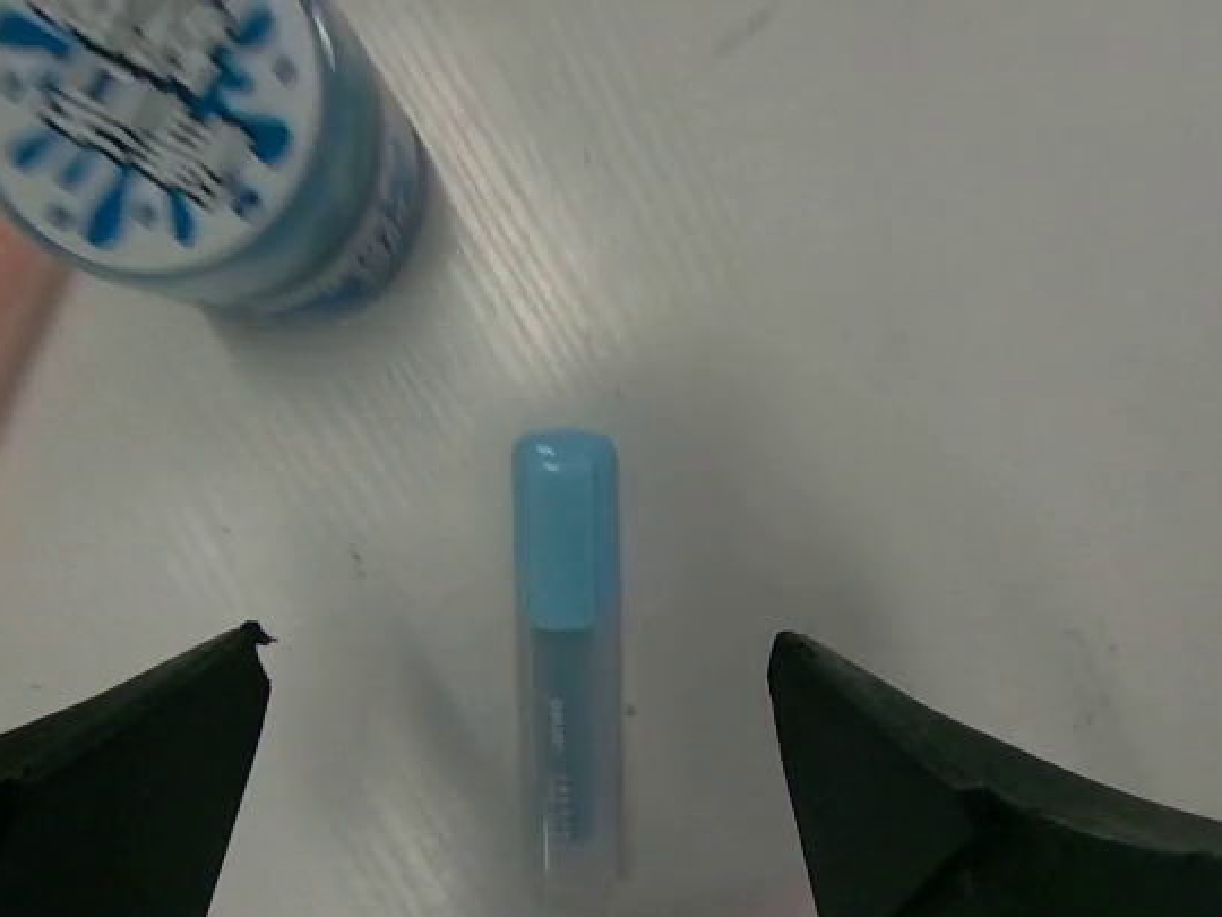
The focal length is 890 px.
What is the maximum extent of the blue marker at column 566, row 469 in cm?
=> 11.8 cm
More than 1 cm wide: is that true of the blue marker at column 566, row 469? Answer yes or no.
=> yes
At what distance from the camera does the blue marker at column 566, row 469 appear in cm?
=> 20.1 cm
